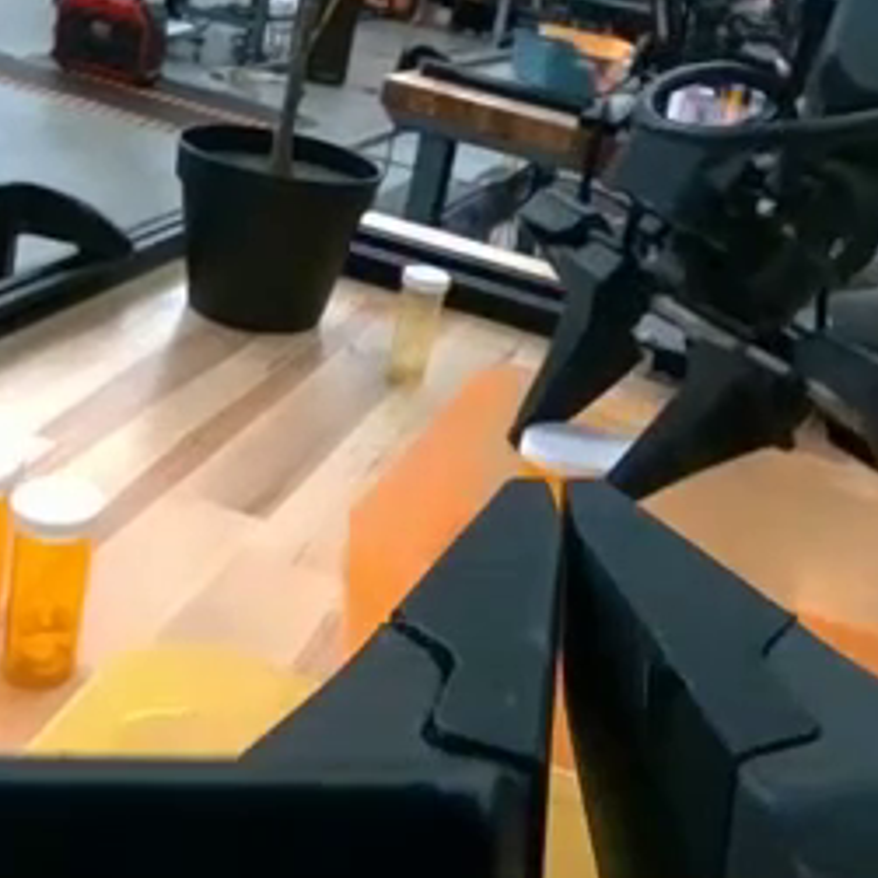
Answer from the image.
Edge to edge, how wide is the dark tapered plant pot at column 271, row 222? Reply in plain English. Close to 9.7cm.
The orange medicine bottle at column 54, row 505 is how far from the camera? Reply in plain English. I'd estimate 34.3cm.
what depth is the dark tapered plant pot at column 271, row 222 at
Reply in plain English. I'd estimate 64.1cm.
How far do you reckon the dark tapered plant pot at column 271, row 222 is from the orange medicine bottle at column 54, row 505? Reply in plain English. They're about 32.0cm apart.
